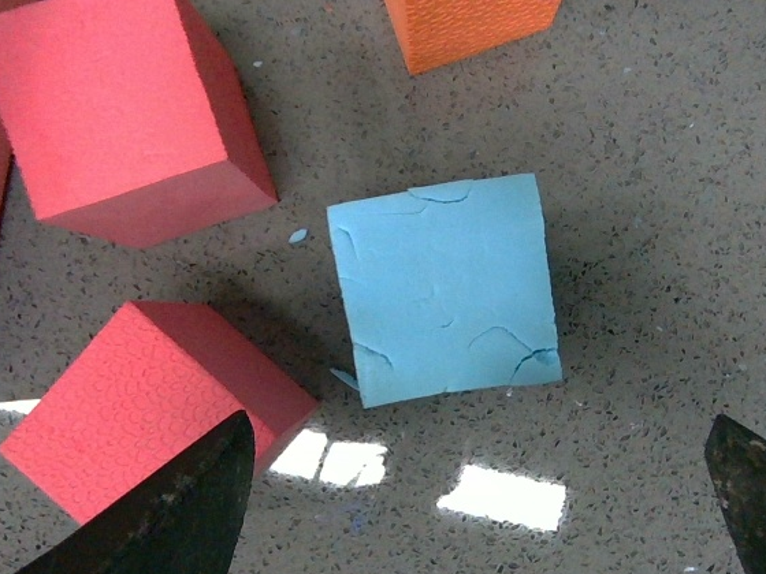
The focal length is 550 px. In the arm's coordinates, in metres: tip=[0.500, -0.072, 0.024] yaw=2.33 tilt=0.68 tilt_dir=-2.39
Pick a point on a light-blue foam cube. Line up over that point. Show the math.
Light-blue foam cube: pixel (446, 289)
Spot straight below the gripper: (443, 427)
Offset right in the image ≈ -0.004 m
Offset up in the image ≈ 0.040 m
Image right, in the arm's axes = (cos(yaw), sin(yaw)) = (cos(2.33), sin(2.33)) = (-0.688, 0.725)
Image up, in the arm's axes = (-sin(yaw), cos(yaw)) = (-0.725, -0.688)
Move = offset right · image right + offset up · image up = -0.004 · (-0.688, 0.725) + 0.040 · (-0.725, -0.688) = (-0.026, -0.030) m
Goal = tip + move = (0.500, -0.072) + (-0.026, -0.030) = (0.474, -0.102) m
Distance to move = √((-0.026)² + (-0.030)²) = 0.040 m
Lined up to begin with (within 0.02 m)? 0.040 ≥ 0.02, so no
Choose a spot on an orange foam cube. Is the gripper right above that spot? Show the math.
Orange foam cube: pixel (467, 26)
Spot straight below the gripper: (443, 427)
Offset right in the image ≈ 0.003 m
Offset up in the image ≈ 0.141 m
Image right, in the arm's axes = (cos(yaw), sin(yaw)) = (cos(2.33), sin(2.33)) = (-0.688, 0.725)
Image up, in the arm's axes = (-sin(yaw), cos(yaw)) = (-0.725, -0.688)
Move = offset right · image right + offset up · image up = 0.003 · (-0.688, 0.725) + 0.141 · (-0.725, -0.688) = (-0.104, -0.095) m
Goal = tip + move = (0.500, -0.072) + (-0.104, -0.095) = (0.396, -0.167) m
Distance to move = √((-0.104)² + (-0.095)²) = 0.141 m
Lined up (within 0.02 m)? 0.141 ≥ 0.02, so no
